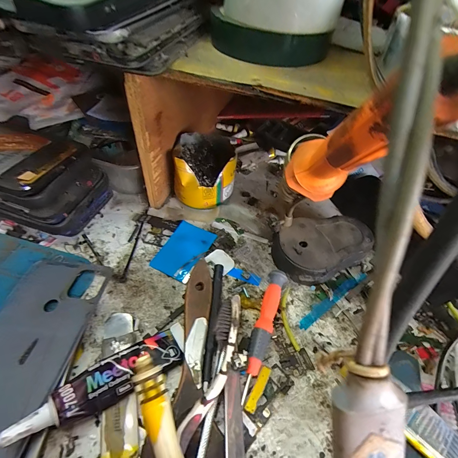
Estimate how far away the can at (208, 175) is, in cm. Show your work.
Edges: (204, 134), (204, 209)
Physical span: about 8.0 cm
Span in the image = 209 - 134 = 75 px
Focal length: about 270 px
Distance from the camera = focal length * physical span / span in the image = 270 * 8.0 / 75 = 28.8 cm
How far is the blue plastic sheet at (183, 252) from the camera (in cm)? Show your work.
Edges: (198, 227), (165, 275)
Physical span: about 5.5 cm
Span in the image = sqrt((198 - 165)^2 + (275 - 227)^2) = 58 px
Distance from the camera = focal length * physical span / span in the image = 270 * 5.5 / 58 = 25.6 cm
